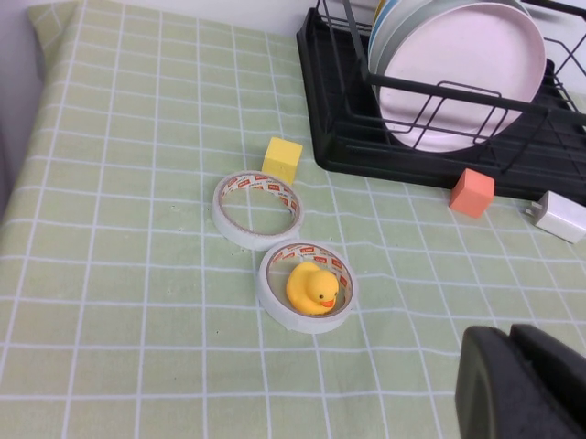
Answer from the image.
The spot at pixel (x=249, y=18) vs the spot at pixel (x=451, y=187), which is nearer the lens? the spot at pixel (x=451, y=187)
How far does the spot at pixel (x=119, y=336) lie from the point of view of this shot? 442 millimeters
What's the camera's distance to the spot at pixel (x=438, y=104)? 643 millimeters
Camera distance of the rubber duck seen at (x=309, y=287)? 485 millimeters
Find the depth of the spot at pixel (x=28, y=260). 467 millimeters
